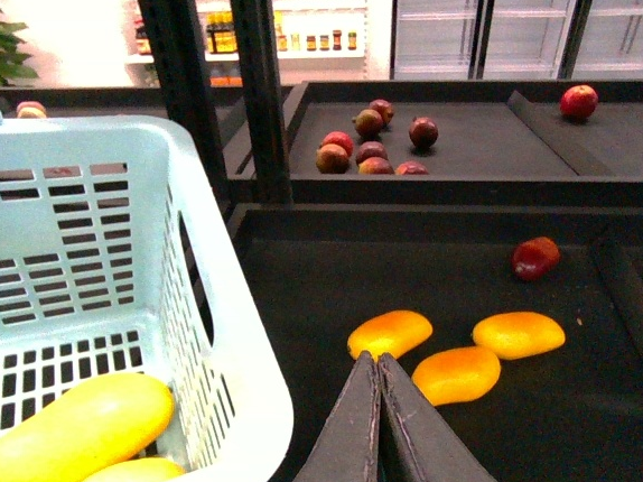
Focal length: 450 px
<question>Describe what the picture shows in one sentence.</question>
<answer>A gripper points toward yellow-orange fruits on a dark display surface, with a white slotted basket holding yellow fruit on the left and reddish fruits and shelves of jars farther back.</answer>
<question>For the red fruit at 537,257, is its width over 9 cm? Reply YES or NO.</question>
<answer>NO.</answer>
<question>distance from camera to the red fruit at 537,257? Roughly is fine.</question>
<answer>Roughly 74 cm.</answer>
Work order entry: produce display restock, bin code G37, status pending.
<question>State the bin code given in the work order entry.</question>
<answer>The bin code is G37.</answer>
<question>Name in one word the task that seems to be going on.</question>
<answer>Picking</answer>
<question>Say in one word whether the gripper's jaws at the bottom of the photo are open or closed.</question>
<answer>Closed</answer>
